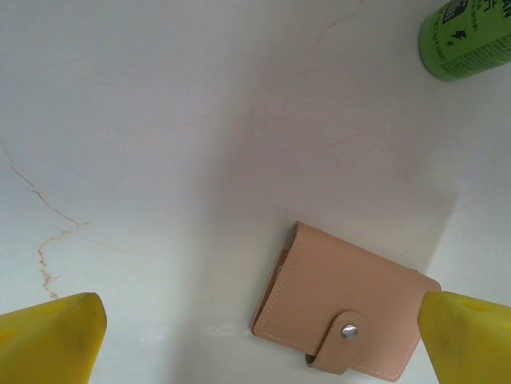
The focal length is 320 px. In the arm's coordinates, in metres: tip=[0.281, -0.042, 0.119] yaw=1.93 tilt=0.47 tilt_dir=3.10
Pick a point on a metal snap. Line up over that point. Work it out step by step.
Metal snap: at (348, 330)
Spot straight below the gripper: (228, 244)
Error right in the image ≈ 0.068 m
Error up in the image ≈ -0.050 m
Image right, in the arm's axes = (cos(yaw), sin(yaw)) = (cos(1.93), sin(1.93)) = (-0.352, 0.936)
Image up, in the arm's axes = (-sin(yaw), cos(yaw)) = (-0.936, -0.352)
Move = error right × image right + error up × image up = 0.068 × (-0.352, 0.936) + (-0.050) × (-0.936, -0.352) = (0.023, 0.081) m
Target = tip + move = (0.281, -0.042) + (0.023, 0.081) = (0.304, 0.039) m
Length of the move = √(0.023² + 0.081²) = 0.084 m
Lined up before the move (within 0.02 m)? 0.084 ≥ 0.02, so no
